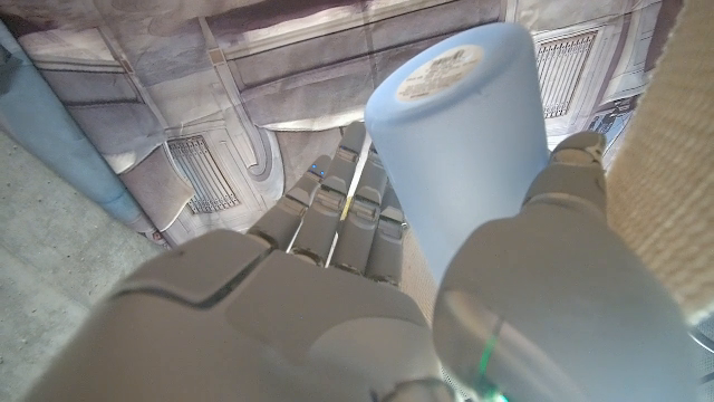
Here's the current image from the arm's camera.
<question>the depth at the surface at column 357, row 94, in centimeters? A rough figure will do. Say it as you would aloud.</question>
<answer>Fifty-six centimetres.</answer>
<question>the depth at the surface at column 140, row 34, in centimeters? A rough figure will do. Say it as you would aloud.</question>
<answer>Forty-six centimetres.</answer>
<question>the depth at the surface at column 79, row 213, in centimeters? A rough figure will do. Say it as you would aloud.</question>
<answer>Fifty-three centimetres.</answer>
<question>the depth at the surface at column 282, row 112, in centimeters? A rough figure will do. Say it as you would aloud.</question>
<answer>Fifty-six centimetres.</answer>
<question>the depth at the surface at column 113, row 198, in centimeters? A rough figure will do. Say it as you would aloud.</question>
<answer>Fifty-six centimetres.</answer>
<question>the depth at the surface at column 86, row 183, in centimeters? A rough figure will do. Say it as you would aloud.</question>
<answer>Fifty-two centimetres.</answer>
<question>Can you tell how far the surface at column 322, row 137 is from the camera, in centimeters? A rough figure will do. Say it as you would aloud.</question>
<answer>Sixty centimetres.</answer>
